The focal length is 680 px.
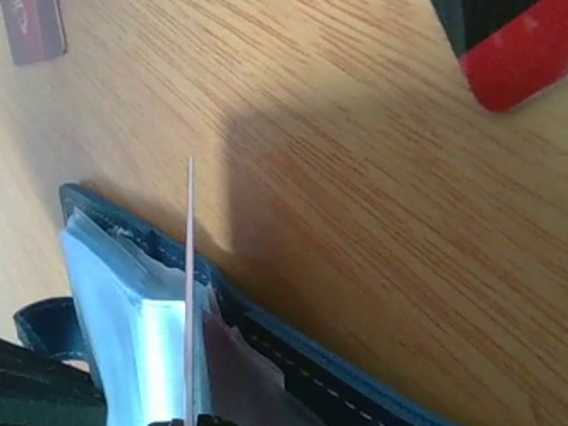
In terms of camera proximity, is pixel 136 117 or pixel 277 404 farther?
pixel 136 117

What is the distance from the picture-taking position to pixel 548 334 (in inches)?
2.61

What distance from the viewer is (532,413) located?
7.0 centimetres

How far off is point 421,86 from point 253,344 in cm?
5.7

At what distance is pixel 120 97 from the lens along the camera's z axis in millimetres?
139

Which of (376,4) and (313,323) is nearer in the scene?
(376,4)

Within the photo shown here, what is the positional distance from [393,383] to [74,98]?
11.4 cm

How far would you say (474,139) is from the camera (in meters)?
0.07

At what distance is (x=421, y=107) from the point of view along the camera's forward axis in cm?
7.2

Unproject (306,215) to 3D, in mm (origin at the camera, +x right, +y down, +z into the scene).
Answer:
(3, 0, 94)

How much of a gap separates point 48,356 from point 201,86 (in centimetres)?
10.6

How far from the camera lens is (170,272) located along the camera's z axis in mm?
126

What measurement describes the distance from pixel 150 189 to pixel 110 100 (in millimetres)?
23

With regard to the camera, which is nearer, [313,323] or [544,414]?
[544,414]

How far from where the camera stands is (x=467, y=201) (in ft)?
0.23

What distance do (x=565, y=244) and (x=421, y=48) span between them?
0.076 ft

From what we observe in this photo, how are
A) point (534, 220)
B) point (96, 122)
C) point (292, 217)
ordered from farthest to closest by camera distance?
point (96, 122)
point (292, 217)
point (534, 220)

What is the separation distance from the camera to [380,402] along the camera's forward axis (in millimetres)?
89

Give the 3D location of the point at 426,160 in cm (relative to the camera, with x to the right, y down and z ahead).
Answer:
(1.5, -0.5, 7.3)

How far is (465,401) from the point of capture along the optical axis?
77mm

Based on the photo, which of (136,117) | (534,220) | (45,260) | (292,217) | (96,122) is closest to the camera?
(534,220)

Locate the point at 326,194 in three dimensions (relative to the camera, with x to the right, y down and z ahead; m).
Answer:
(0.005, -0.002, 0.089)

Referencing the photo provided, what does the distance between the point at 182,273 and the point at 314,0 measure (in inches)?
2.37
